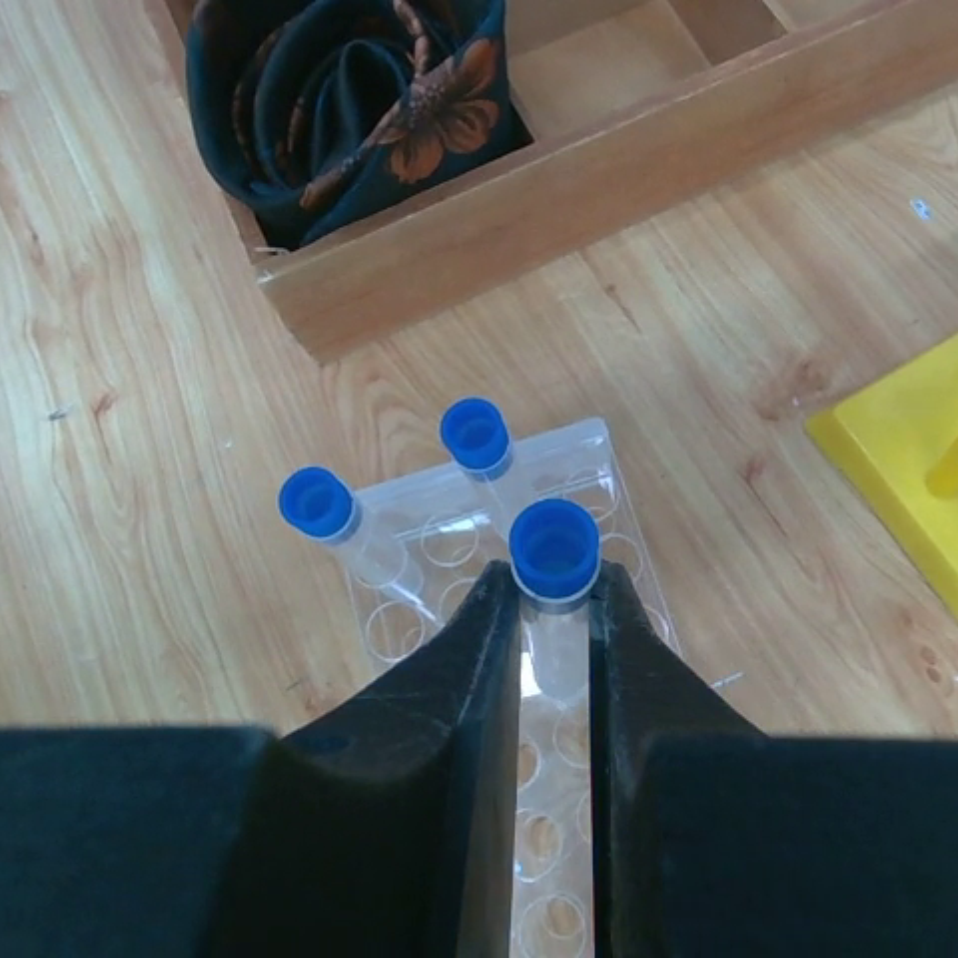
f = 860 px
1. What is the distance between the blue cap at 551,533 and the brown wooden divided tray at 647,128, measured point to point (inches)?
6.7 inches
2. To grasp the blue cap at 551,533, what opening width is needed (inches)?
0.5 inches
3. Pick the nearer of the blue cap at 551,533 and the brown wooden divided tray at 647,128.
the blue cap
